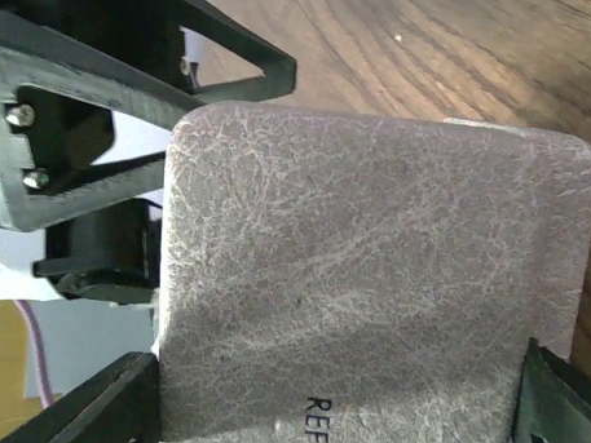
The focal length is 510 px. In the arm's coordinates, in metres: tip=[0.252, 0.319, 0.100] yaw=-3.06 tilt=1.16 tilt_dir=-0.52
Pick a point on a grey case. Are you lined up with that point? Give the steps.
Grey case: at (365, 267)
Spot straight below the gripper: (335, 378)
Gap right in the picture ~ 0.015 m
Gap up in the picture ~ 0.021 m
Picture right, in the arm's axes = (cos(yaw), sin(yaw)) = (cos(-3.06), sin(-3.06)) = (-0.997, -0.082)
Picture up, in the arm's axes = (-sin(yaw), cos(yaw)) = (0.082, -0.997)
Move = gap right * picture right + gap up * picture up = 0.015 * (-0.997, -0.082) + 0.021 * (0.082, -0.997) = (-0.013, -0.022) m
Goal = tip + move = (0.252, 0.319) + (-0.013, -0.022) = (0.239, 0.297) m
Length of the move = sqrt((-0.013)**2 + (-0.022)**2) = 0.026 m
Lined up (within 0.02 m)? 0.026 >= 0.02, so no
